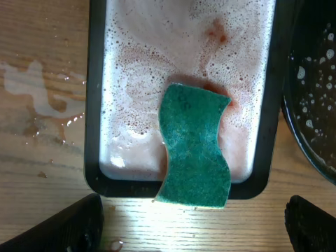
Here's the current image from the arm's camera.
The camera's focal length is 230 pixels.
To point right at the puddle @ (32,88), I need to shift 165 millimeters left and 6 millimeters up.
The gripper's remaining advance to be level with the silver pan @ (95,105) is 146 millimeters.
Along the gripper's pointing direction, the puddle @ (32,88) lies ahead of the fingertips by 150 millimeters.
